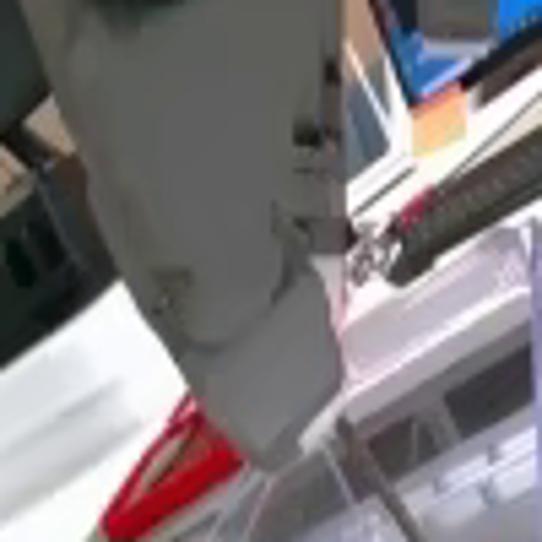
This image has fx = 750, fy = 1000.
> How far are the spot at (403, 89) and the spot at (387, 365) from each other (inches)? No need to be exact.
29
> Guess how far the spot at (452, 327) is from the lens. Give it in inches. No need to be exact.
11
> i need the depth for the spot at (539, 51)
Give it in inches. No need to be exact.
46
